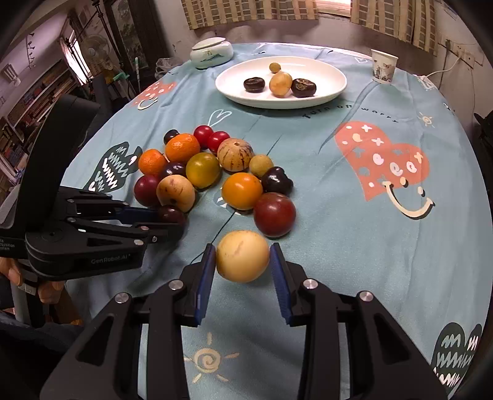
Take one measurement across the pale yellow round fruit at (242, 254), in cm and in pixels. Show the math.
Actual size ≈ 3.5 cm
Edge pixels: (242, 230), (242, 282)
Apparent size = 282 − 230 = 52 px
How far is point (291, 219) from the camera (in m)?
0.155
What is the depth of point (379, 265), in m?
0.138
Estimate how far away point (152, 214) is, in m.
0.183
